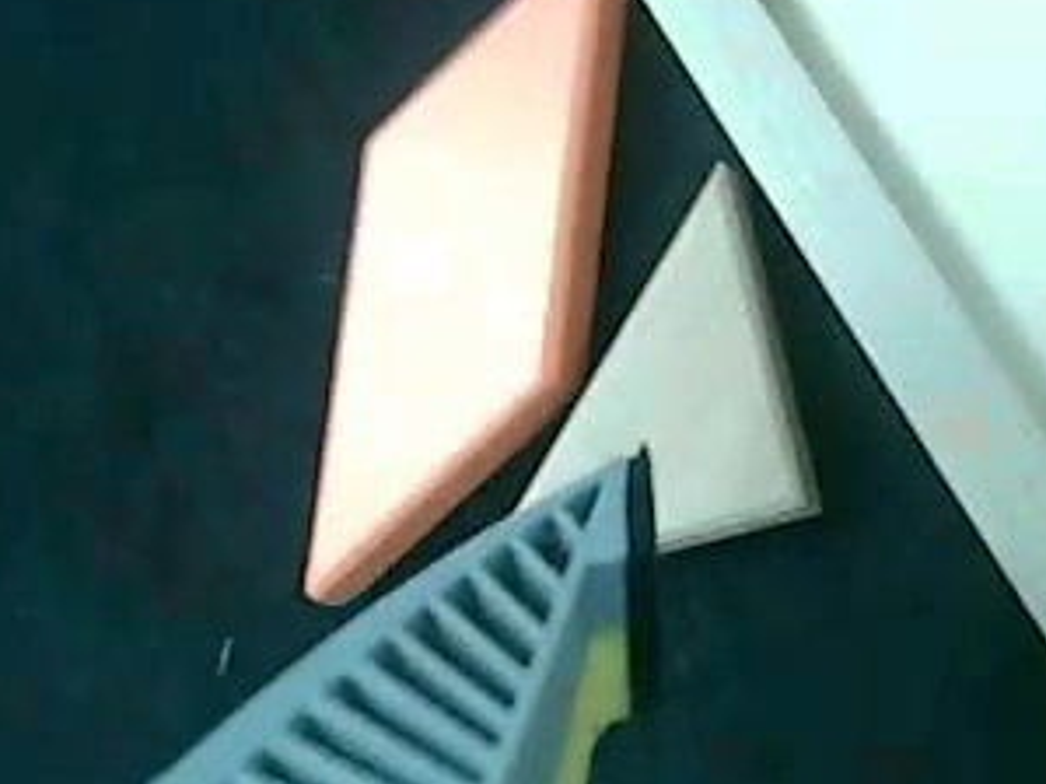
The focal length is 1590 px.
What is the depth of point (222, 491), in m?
0.17
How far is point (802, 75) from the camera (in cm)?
15.5
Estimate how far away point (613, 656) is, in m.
0.11
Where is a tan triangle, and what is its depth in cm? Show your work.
Location: (690, 379)
Opposite edges: (621, 332), (803, 437)
Size in the image = sqrt((803 - 621)^2 + (437 - 332)^2) = 210 px
Actual size: about 2.0 cm
Depth = focal length * actual size / size in the image = 1590 * 2.0 / 210 = 15.1 cm
